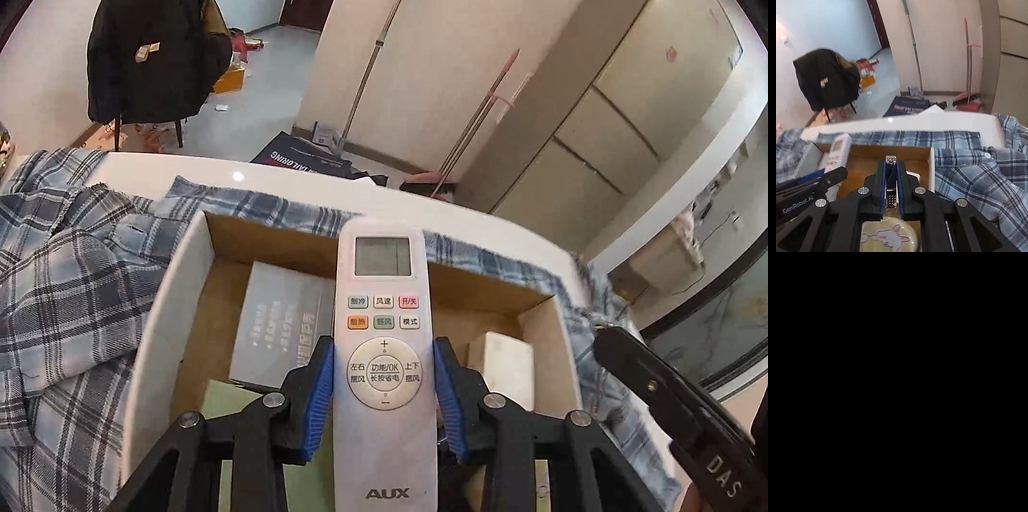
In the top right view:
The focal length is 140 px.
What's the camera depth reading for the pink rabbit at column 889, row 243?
~10.5 centimetres
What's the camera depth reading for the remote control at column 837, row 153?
~18.9 centimetres
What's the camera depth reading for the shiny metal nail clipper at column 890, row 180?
~10.8 centimetres
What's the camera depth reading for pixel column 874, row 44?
~334.1 centimetres
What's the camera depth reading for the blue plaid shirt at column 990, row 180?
~16.0 centimetres
